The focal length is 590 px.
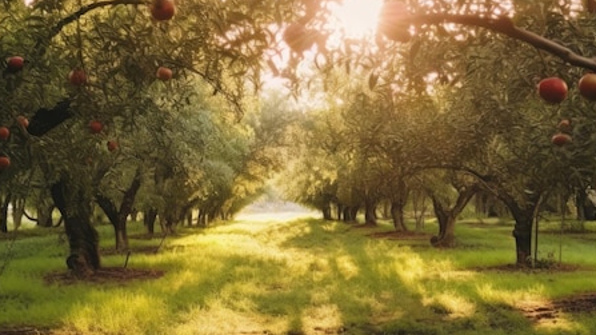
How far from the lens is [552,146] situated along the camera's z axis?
9.28 meters

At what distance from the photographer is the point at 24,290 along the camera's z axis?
14.5m

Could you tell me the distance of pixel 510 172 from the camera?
17.6 meters

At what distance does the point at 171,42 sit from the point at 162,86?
477 cm

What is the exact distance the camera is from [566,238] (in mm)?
38476

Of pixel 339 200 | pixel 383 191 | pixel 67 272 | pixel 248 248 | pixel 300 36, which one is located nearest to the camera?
pixel 300 36

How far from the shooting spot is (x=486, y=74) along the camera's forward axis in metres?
7.90

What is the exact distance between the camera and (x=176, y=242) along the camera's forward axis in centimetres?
3245

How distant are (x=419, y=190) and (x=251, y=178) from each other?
24354 millimetres

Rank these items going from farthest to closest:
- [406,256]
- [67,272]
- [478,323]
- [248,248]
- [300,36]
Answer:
[248,248], [406,256], [67,272], [478,323], [300,36]

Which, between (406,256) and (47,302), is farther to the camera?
(406,256)

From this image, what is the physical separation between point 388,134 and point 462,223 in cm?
4077

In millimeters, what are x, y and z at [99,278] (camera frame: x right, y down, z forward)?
(-5844, 3259, 17033)

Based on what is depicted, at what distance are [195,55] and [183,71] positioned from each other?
653 mm

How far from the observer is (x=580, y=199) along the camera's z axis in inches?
607

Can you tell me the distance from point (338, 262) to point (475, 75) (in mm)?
15444

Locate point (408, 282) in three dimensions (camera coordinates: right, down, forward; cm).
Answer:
(312, 326, 1712)

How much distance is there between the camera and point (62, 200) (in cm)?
1678

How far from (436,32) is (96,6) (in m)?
5.14

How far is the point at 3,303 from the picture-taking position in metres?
13.1

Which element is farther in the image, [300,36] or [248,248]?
[248,248]

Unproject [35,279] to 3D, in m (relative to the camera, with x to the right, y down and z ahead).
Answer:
(-7.49, 3.20, 16.39)

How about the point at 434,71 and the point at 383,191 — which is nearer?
the point at 434,71
